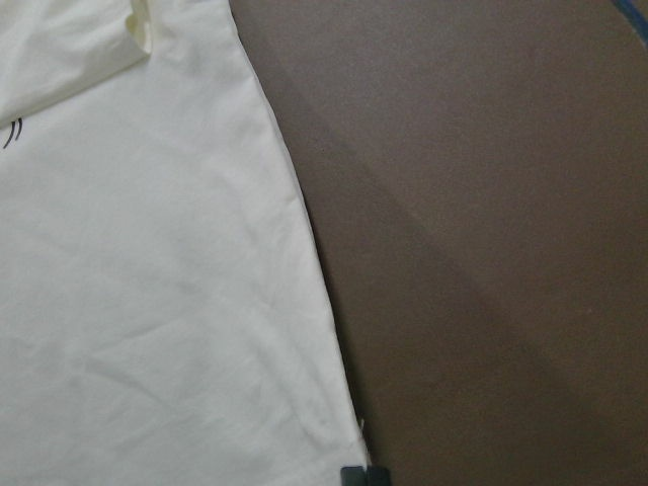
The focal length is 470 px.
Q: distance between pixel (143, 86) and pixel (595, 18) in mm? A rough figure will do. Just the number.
245

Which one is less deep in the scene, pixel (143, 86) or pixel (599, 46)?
pixel (599, 46)

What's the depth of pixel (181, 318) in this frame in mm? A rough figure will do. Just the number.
248

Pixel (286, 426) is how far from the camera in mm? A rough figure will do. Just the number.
225

